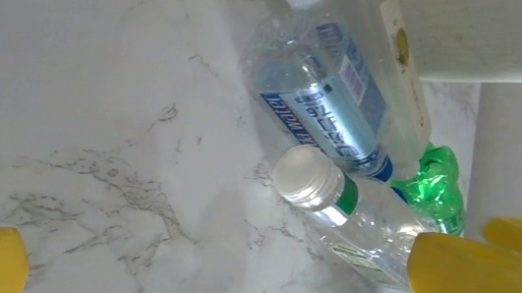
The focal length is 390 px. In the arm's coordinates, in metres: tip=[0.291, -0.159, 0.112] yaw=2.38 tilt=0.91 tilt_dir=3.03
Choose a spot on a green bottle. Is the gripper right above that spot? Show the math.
Green bottle: at (435, 187)
Where the gripper would land: (51, 192)
Gap right in the image ≈ 0.357 m
Gap up in the image ≈ -0.031 m
Image right, in the arm's axes = (cos(yaw), sin(yaw)) = (cos(2.38), sin(2.38)) = (-0.724, 0.690)
Image up, in the arm's axes = (-sin(yaw), cos(yaw)) = (-0.690, -0.724)
Move = gap right * image right + gap up * image up = 0.357 * (-0.724, 0.690) + (-0.031) * (-0.690, -0.724) = (-0.237, 0.269) m
Target = tip + move = (0.291, -0.159) + (-0.237, 0.269) = (0.054, 0.110) m
Length of the move = sqrt((-0.237)^2 + 0.269^2) = 0.359 m
Lined up (within 0.02 m)? 0.359 >= 0.02, so no
